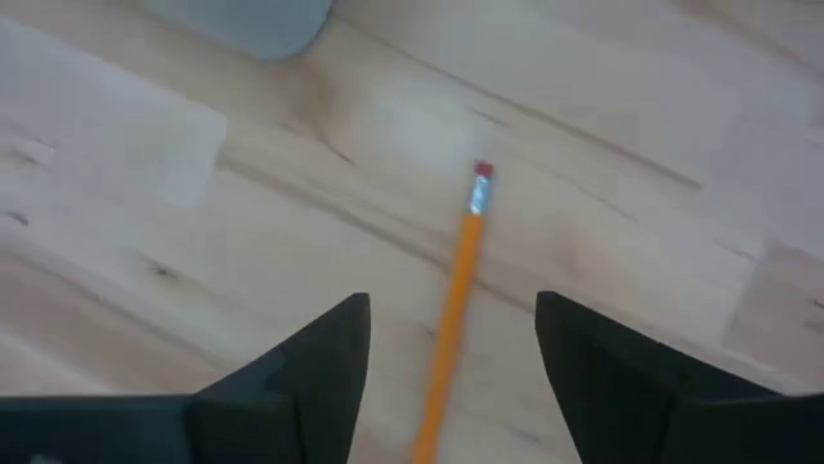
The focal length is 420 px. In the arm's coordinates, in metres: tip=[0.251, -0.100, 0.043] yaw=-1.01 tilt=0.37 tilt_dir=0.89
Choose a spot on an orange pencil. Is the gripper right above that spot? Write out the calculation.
Orange pencil: pixel (447, 346)
Going straight down, the gripper lands at: (456, 279)
Offset right in the picture ≈ -0.004 m
Offset up in the picture ≈ -0.027 m
Picture right, in the arm's axes = (cos(yaw), sin(yaw)) = (cos(-1.01), sin(-1.01)) = (0.532, -0.847)
Picture up, in the arm's axes = (-sin(yaw), cos(yaw)) = (0.847, 0.532)
Move = offset right · picture right + offset up · picture up = -0.004 · (0.532, -0.847) + (-0.027) · (0.847, 0.532) = (-0.025, -0.011) m
Goal = tip + move = (0.251, -0.100) + (-0.025, -0.011) = (0.226, -0.111) m
Distance to move = √((-0.025)² + (-0.011)²) = 0.027 m
Lined up (within 0.02 m)? 0.027 ≥ 0.02, so no
